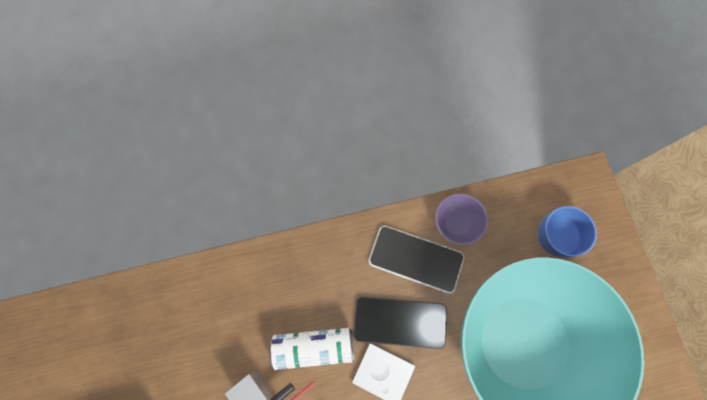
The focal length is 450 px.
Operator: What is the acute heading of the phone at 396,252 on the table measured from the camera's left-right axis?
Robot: 20 deg
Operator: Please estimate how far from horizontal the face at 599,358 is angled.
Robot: 58 deg
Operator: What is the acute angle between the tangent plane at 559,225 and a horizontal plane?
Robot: 0 deg
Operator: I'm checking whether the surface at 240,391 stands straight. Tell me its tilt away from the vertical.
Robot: 90 deg
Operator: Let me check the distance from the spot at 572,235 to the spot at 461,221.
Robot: 20 cm
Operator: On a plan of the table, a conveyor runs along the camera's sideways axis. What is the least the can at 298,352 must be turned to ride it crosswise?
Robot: 86 deg
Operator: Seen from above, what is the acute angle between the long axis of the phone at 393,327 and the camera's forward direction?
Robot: 84 deg
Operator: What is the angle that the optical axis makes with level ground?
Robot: 76 deg
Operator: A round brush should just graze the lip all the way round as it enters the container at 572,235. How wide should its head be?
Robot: 8 cm
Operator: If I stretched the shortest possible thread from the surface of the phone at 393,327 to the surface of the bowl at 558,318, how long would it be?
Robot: 4 cm
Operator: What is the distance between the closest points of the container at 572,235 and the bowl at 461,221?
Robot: 9 cm
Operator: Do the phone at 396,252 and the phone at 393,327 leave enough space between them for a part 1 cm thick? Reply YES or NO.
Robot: YES
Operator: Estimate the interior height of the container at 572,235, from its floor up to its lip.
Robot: 4 cm
